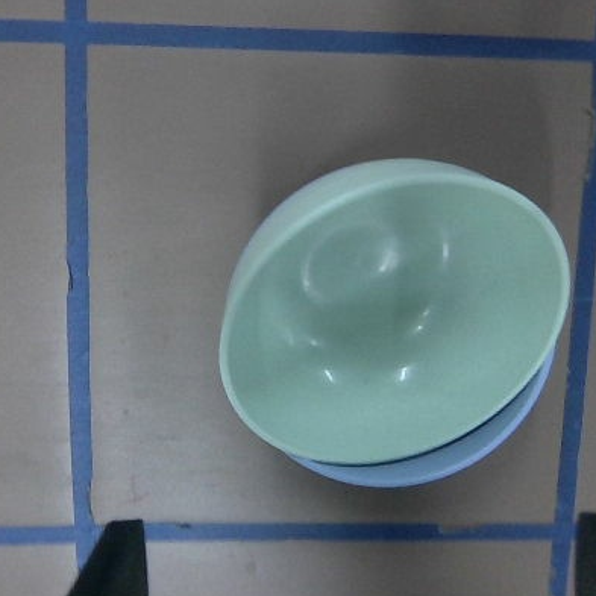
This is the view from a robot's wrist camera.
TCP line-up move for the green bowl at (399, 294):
Right: 3.2 centimeters; up: 3.1 centimeters.
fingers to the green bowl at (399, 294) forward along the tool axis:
17.1 centimeters.
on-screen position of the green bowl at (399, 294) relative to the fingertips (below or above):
Above.
